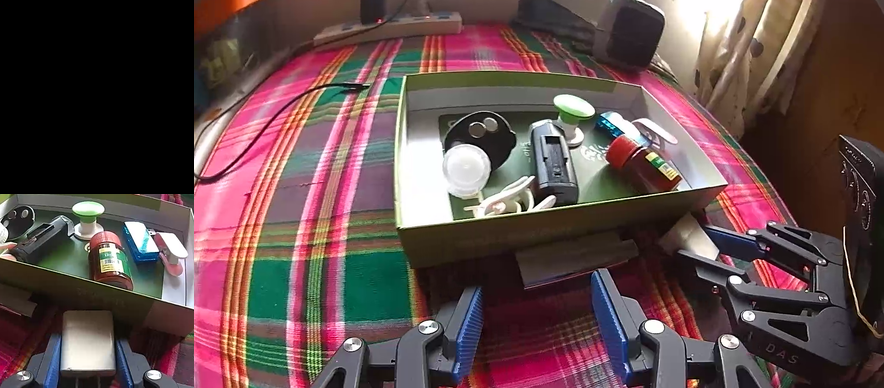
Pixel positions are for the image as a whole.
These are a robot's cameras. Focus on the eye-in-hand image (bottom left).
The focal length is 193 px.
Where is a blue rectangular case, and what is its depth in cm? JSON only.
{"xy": [140, 240], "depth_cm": 17.3}
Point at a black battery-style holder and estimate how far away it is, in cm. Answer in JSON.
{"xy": [45, 241], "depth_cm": 16.9}
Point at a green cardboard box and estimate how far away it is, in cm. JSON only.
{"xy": [56, 285], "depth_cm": 13.0}
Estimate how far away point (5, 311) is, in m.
0.147
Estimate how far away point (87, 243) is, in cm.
19.5
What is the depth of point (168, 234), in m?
0.171
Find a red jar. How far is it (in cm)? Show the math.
Position in the image: (109, 261)
Edge pixels: (89, 268), (126, 258)
Span in the image = sqrt((126 - 89)^2 + (268 - 258)^2) = 38 px
Actual span: about 2.8 cm
Distance from the camera = focal length * actual span / span in the image = 193 * 2.8 / 38 = 14.2 cm
